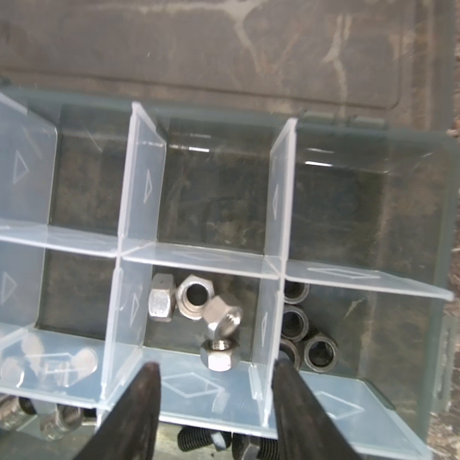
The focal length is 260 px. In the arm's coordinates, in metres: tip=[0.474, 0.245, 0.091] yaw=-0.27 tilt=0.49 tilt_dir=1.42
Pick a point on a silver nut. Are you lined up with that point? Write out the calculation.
Silver nut: at (221, 313)
Where the gripper would land: (223, 326)
Gap right in the picture ≈ -0.001 m
Gap up in the picture ≈ 0.007 m
Picture right, in the arm's axes = (cos(yaw), sin(yaw)) = (cos(-0.27), sin(-0.27)) = (0.964, -0.267)
Picture up, in the arm's axes = (-sin(yaw), cos(yaw)) = (0.267, 0.964)
Move = gap right × picture right + gap up × picture up = -0.001 × (0.964, -0.267) + 0.007 × (0.267, 0.964) = (0.001, 0.007) m
Target = tip + move = (0.474, 0.245) + (0.001, 0.007) = (0.475, 0.252) m
Distance to move = √(0.001² + 0.007²) = 0.007 m
Lined up (within 0.02 m)? 0.007 < 0.02, so yes
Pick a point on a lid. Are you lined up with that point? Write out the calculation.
Lid: at (346, 58)
Where the gripper would land: (223, 326)
Gap right in the picture ≈ 0.077 m
Gap up in the picture ≈ 0.154 m
Picture right, in the arm's axes = (cos(yaw), sin(yaw)) = (cos(-0.27), sin(-0.27)) = (0.964, -0.267)
Picture up, in the arm's axes = (-sin(yaw), cos(yaw)) = (0.267, 0.964)
Move = gap right × picture right + gap up × picture up = 0.077 × (0.964, -0.267) + 0.154 × (0.267, 0.964) = (0.115, 0.128) m
Target = tip + move = (0.474, 0.245) + (0.115, 0.128) = (0.589, 0.373) m
Distance to move = √(0.115² + 0.128²) = 0.172 m
Lined up (within 0.02 m)? 0.172 ≥ 0.02, so no
